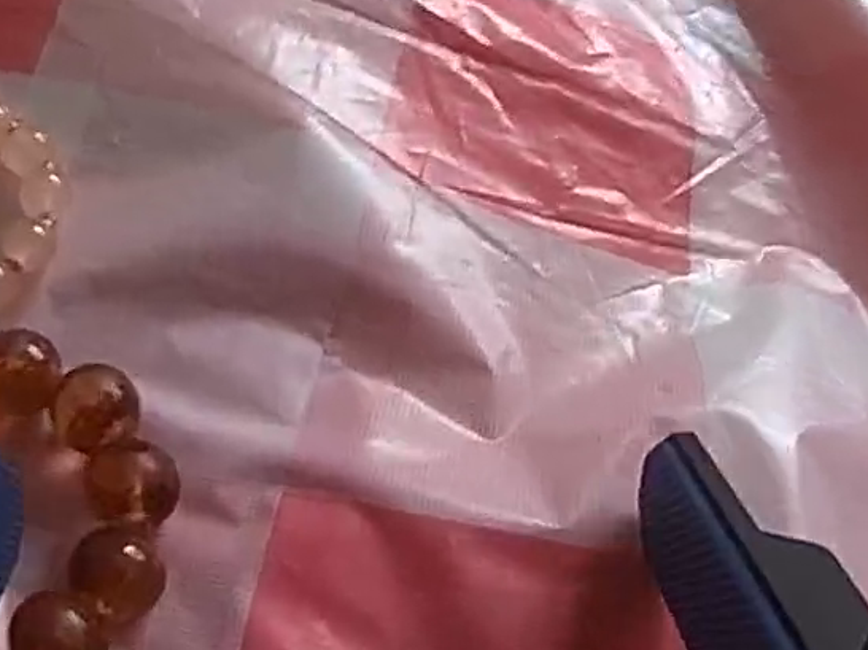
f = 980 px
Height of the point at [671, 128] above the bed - 0 centimetres
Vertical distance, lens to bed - 12 centimetres
